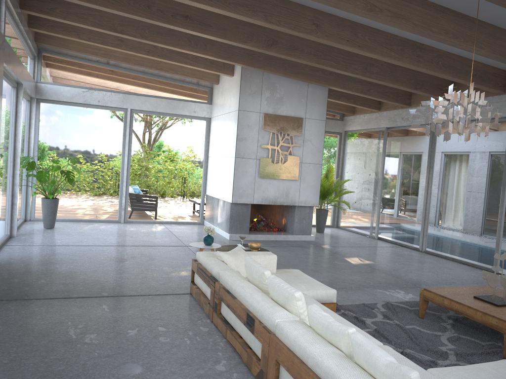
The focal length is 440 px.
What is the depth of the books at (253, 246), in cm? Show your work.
Endpoints: (237, 245), (261, 245)
Actual size ~ 32.6 cm
Size in the image = 261 - 237 = 24 px
Depth = focal length * actual size / size in the image = 440 * 32.6 / 24 = 597.7 cm
